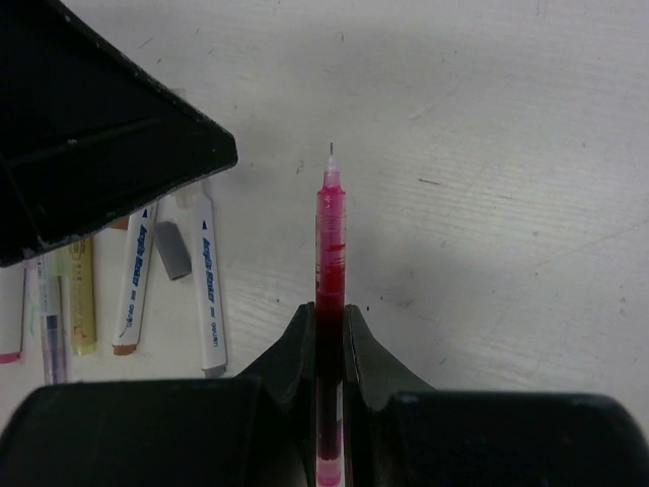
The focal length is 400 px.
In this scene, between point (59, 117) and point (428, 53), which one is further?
point (428, 53)

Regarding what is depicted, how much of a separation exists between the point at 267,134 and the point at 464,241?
4.35 inches

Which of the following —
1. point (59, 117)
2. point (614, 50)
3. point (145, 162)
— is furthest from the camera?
point (614, 50)

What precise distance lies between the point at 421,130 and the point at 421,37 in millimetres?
43

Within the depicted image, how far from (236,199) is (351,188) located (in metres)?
0.060

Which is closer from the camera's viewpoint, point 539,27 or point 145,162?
point 145,162

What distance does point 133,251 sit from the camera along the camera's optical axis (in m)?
0.216

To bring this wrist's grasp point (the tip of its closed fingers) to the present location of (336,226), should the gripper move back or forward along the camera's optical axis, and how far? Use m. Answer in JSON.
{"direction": "back", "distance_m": 0.024}

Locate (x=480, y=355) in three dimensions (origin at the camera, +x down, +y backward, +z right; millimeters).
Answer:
(48, -182, 68)

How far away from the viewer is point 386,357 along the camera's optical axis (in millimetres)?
93

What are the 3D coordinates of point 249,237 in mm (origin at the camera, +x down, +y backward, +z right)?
(-6, -206, -43)

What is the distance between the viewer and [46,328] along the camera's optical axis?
230 mm

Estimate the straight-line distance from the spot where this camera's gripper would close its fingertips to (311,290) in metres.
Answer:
0.051

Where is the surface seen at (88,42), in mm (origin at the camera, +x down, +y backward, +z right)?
(-55, -104, -65)

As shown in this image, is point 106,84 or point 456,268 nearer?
point 106,84

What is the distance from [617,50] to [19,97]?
0.215 metres

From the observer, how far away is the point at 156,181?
132 millimetres

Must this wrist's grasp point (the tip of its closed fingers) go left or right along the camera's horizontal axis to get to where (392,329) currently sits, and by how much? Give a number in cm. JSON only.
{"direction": "right", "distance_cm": 3.0}

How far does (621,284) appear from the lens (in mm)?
168

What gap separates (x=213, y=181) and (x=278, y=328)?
8.4 centimetres

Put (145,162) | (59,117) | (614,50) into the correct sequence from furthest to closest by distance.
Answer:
(614,50) > (145,162) > (59,117)

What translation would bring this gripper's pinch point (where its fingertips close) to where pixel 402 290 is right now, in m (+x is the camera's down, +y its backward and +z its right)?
(0.001, -0.040, 0.034)

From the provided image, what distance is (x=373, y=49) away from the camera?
0.189m

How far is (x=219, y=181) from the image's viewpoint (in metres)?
0.209

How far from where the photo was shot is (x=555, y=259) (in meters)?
0.174

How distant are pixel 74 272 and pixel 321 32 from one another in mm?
186

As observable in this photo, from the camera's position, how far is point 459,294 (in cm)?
18.3
